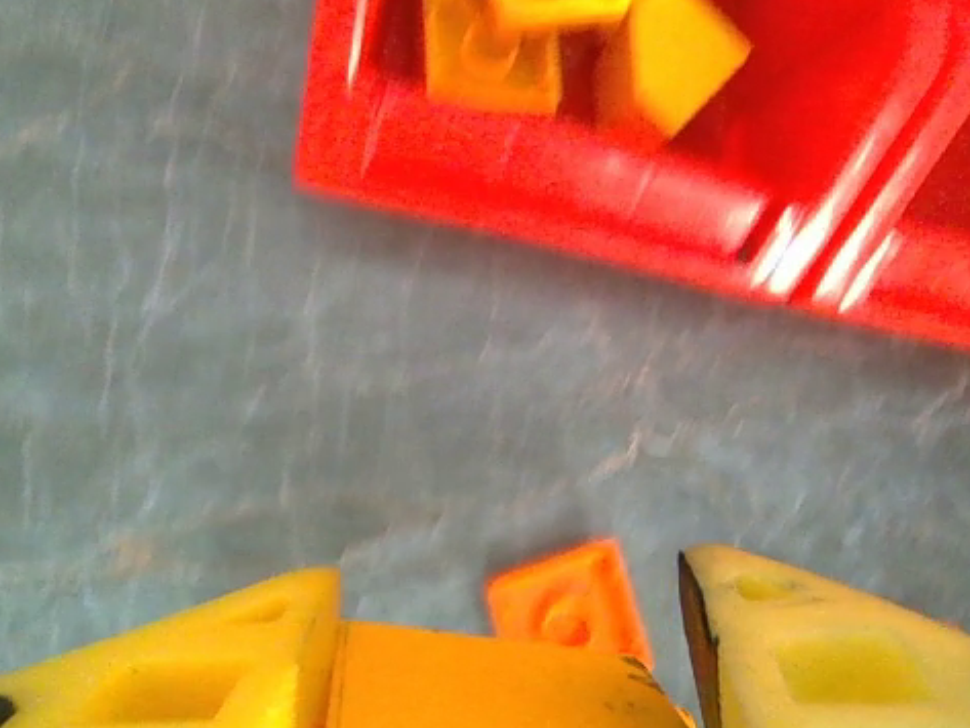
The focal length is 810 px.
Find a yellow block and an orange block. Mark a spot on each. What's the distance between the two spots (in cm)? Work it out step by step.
Yellow block: at (669, 58), depth ≈ 19.4 cm
Orange block: at (569, 599), depth ≈ 18.7 cm
Difference in the image plane ≈ 13.0 cm
Depth difference = 19.4 − 18.7 = 0.7 cm
Total distance = √(difference in the image plane² + depth difference²) = √(13.0² + 0.7²) = 13.0 cm
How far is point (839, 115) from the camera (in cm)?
17.3
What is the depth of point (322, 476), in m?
0.19
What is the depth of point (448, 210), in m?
0.18
